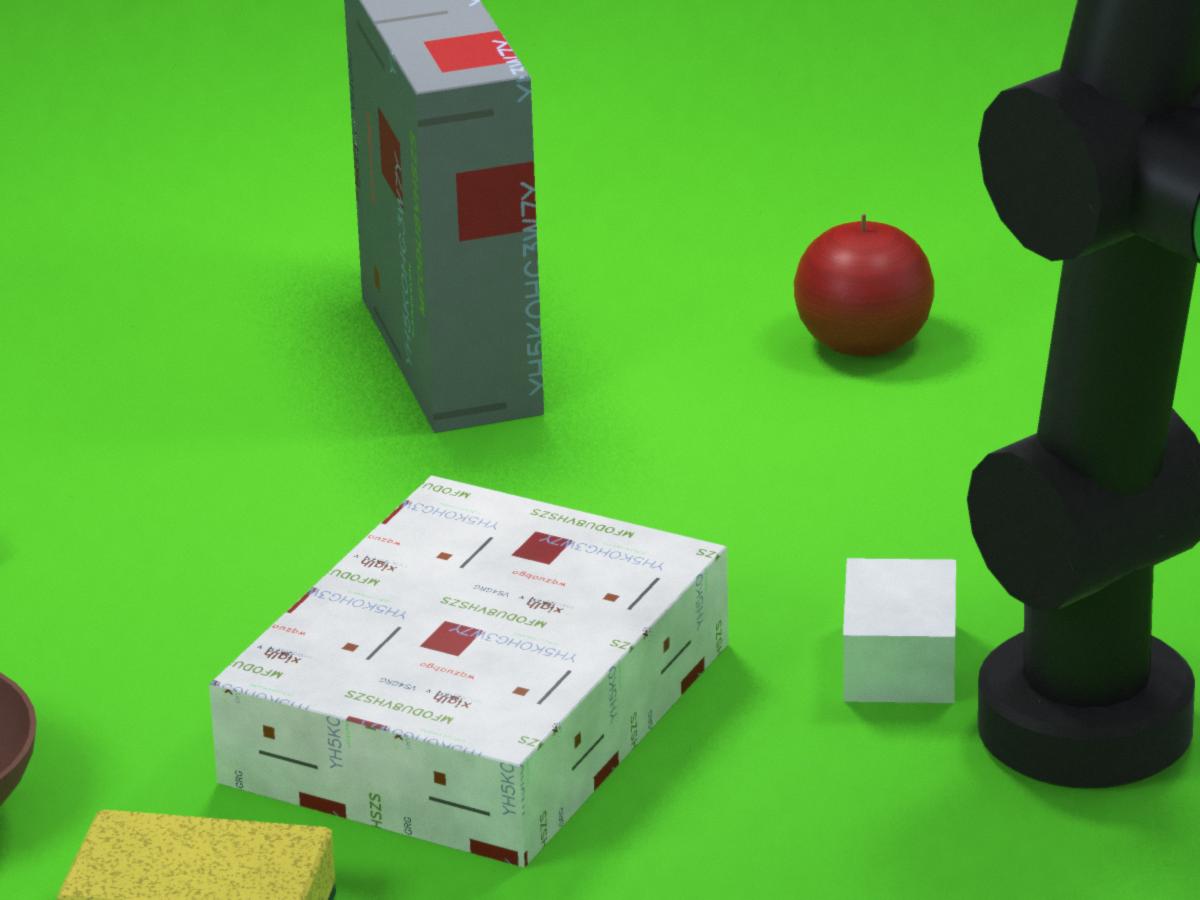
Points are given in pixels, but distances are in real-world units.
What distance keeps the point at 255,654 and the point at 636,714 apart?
19.0 cm

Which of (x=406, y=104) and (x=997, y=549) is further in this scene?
(x=406, y=104)

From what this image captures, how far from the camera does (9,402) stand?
271.9 cm

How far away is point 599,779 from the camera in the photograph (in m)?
2.365

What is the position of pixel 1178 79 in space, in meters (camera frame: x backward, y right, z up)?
(-2.120, 0.253, 0.162)

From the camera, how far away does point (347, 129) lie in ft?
9.873

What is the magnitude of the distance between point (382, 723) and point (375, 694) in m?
0.026

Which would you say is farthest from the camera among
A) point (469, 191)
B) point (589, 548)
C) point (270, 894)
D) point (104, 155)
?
point (104, 155)

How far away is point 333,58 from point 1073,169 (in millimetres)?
1060

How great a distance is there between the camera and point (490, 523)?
2.473m

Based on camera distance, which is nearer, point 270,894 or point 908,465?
point 270,894

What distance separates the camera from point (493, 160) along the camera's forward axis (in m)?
2.603

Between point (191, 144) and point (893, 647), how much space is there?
0.766m

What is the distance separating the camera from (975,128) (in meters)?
2.985

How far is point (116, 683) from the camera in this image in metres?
2.461

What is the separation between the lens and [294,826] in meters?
2.279

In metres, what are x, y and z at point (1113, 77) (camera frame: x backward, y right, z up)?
(-2.117, 0.224, 0.163)
